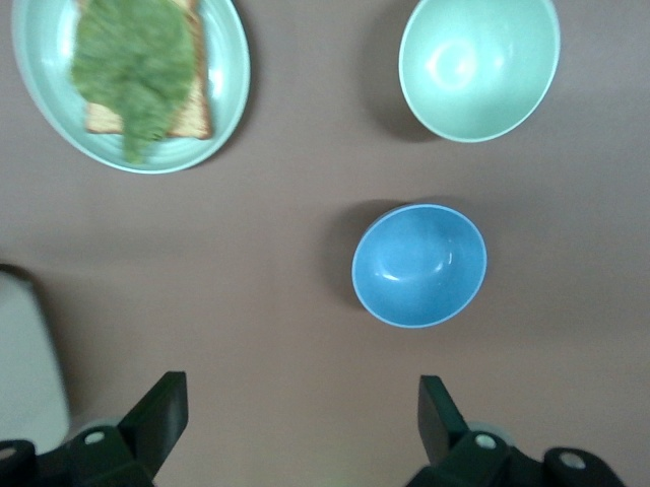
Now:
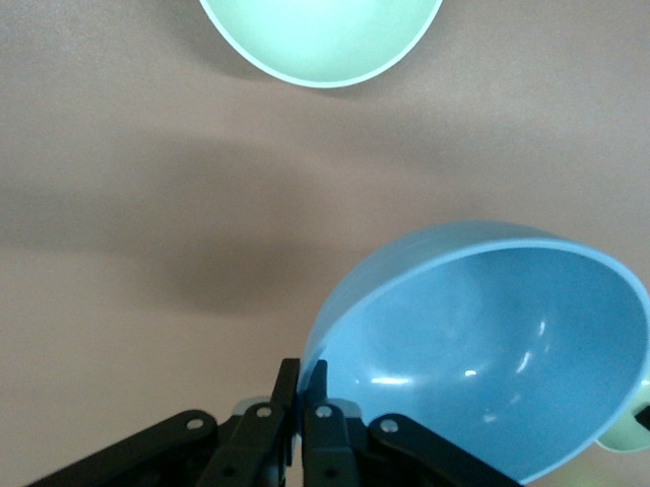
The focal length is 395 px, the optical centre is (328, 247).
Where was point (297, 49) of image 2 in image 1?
[459, 119]
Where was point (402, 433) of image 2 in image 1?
on the gripper
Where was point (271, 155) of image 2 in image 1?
[444, 186]
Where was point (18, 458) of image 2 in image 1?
[297, 416]
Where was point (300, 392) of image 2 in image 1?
on the gripper
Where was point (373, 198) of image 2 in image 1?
[517, 200]
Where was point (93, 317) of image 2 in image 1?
[340, 312]
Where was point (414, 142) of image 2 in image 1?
[542, 155]
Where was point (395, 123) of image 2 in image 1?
[526, 145]
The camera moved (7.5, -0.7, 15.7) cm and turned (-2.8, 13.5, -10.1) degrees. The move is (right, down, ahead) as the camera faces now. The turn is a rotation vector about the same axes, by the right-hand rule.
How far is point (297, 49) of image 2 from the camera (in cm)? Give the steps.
In image 1: (459, 119)
Lens distortion: small
Corrected for the turn = (459, 119) rotated by (2.8, -13.5, 10.1) degrees = (384, 121)
Parallax in x = 384 - 297 = 87 px
Pixels from centre = 384 - 328 = 56 px
Depth = (focal length * move right - pixels from centre * move ahead) / parallax = (395 * 7.5 - 56 * 15.7) / 87 = (2962.5 - 879.2) / 87 = 2083.3 / 87 = 23.9 cm
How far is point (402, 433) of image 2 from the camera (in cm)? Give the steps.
In image 1: it moves with the camera, so can't triangulate
Depth by eye: about 10.6 cm
